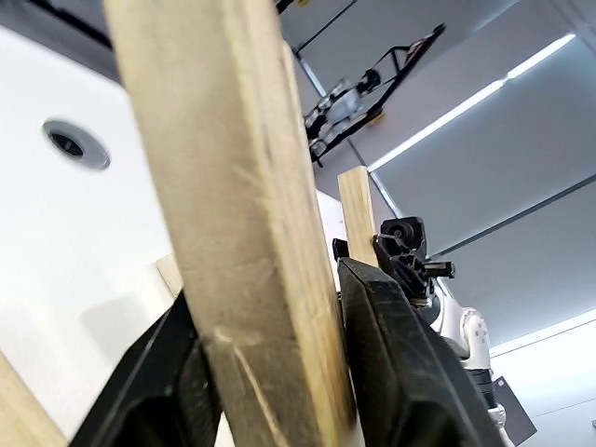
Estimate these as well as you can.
[request] How far do you reckon the surface at (367, 293) is from the surface at (336, 372), in centimetres? Roughly is fine. Spell it out.
[reply] Two centimetres.
[request] Tell me how much more distant the surface at (101, 140) is than the surface at (213, 428). Use centimetres. Roughly is fine. Spell it out.
[reply] Twenty-four centimetres.
[request] Which one's nearer, the surface at (336, 372) or the surface at (56, 251)?
[reply] The surface at (336, 372).
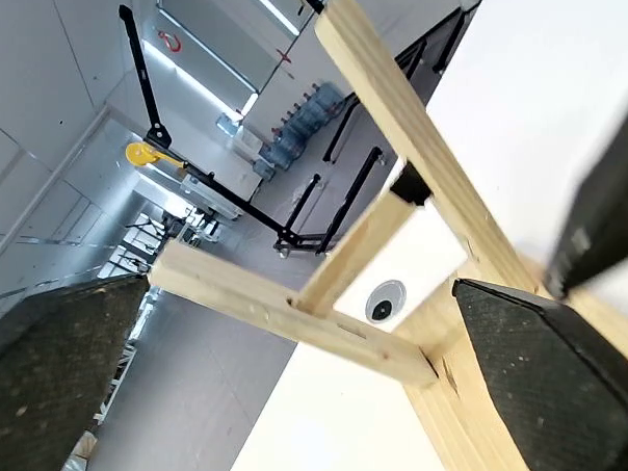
[request] How far do you reckon the surface at (587, 466) is from the surface at (408, 282), in centimetres? Roughly is fine. Spell it out.
[reply] Thirty-two centimetres.
[request] Tell me how much more distant the surface at (377, 402) is than the surface at (21, 447). Use centimetres. Roughly is fine. Spell it out.
[reply] Twenty-five centimetres.
[request] Which one's nearer, the surface at (587, 466) or the surface at (408, 282)?
[reply] The surface at (587, 466).
